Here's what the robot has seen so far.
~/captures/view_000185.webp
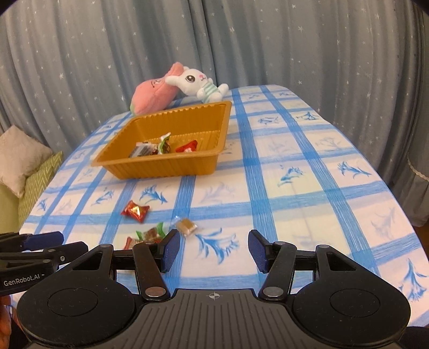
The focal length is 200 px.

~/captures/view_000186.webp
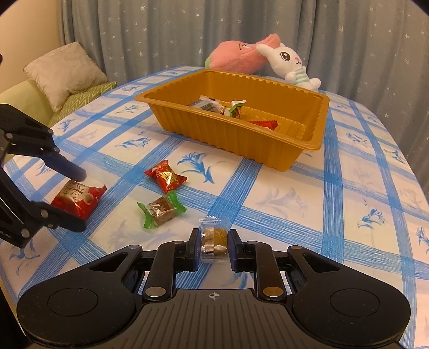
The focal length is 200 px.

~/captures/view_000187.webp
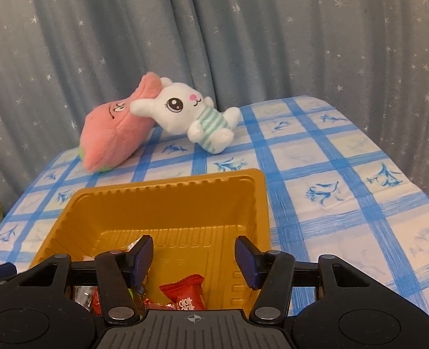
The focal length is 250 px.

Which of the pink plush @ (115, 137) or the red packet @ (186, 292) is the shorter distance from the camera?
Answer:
The red packet
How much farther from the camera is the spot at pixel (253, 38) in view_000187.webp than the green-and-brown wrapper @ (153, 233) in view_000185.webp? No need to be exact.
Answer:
309 millimetres
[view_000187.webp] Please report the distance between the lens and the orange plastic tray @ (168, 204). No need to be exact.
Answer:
308 millimetres
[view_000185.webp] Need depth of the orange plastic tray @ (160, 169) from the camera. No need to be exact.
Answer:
351 millimetres
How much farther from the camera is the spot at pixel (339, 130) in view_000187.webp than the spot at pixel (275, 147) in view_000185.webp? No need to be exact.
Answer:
66 millimetres
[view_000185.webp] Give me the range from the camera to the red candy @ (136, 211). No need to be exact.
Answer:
293 millimetres
